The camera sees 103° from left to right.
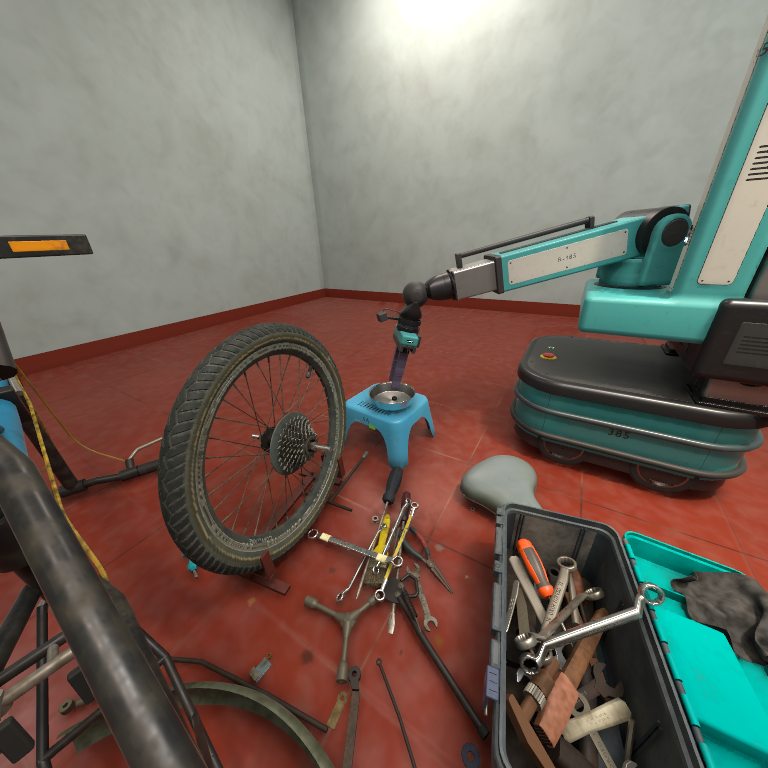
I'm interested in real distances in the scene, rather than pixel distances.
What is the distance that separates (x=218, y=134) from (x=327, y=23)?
136.3 cm

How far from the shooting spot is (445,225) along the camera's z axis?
267.0 cm

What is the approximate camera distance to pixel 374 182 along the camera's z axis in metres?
2.843

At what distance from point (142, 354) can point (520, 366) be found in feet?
7.416

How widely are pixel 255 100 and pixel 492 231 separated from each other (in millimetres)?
2237

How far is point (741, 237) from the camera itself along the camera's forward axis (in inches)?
22.64

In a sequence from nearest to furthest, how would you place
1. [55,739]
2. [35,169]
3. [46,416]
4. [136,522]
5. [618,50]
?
[55,739], [136,522], [46,416], [35,169], [618,50]

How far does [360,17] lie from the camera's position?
7.854 feet

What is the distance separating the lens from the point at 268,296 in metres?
2.998

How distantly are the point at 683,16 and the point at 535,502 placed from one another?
274.7 cm

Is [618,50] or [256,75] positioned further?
[256,75]

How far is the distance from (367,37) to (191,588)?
12.014 ft

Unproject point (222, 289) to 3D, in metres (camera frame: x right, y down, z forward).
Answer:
(-1.377, -0.806, 2.593)

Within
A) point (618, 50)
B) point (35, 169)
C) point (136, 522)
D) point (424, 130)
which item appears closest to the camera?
point (136, 522)

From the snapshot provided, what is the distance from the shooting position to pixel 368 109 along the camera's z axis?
262.4cm

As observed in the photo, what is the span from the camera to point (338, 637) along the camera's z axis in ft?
1.784

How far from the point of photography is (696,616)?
47.5cm

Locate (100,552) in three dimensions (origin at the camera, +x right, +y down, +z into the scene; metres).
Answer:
(-0.663, 0.394, 0.711)

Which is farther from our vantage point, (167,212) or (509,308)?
(509,308)

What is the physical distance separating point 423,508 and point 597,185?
250.3 centimetres

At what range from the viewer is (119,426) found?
47.42 inches

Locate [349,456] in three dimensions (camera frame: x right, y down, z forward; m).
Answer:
(-0.112, 0.236, 0.991)

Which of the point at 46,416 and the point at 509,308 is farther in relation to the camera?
the point at 509,308
